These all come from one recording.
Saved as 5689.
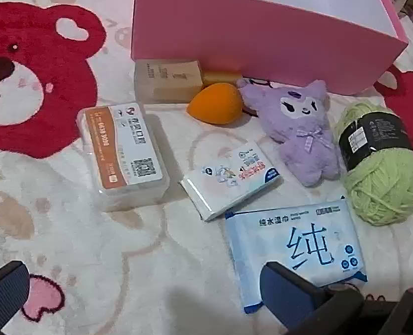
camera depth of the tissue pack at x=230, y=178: 30.2 cm.
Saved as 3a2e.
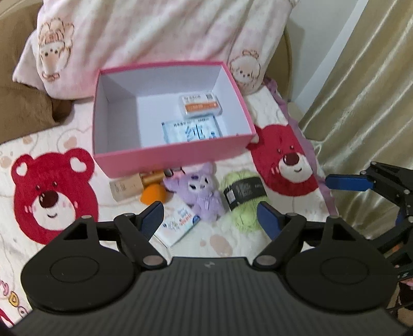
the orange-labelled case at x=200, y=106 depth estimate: 40.3 cm.
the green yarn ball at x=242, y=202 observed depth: 31.5 cm.
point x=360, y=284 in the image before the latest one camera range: 29.5 cm.
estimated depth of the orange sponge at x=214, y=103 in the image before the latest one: 32.7 cm.
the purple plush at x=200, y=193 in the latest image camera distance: 32.5 cm.
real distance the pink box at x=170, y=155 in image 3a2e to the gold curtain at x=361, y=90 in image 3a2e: 66.2 cm.
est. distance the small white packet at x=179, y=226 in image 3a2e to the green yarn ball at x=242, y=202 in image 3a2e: 11.3 cm.
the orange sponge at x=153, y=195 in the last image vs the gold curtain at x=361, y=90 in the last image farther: The gold curtain.
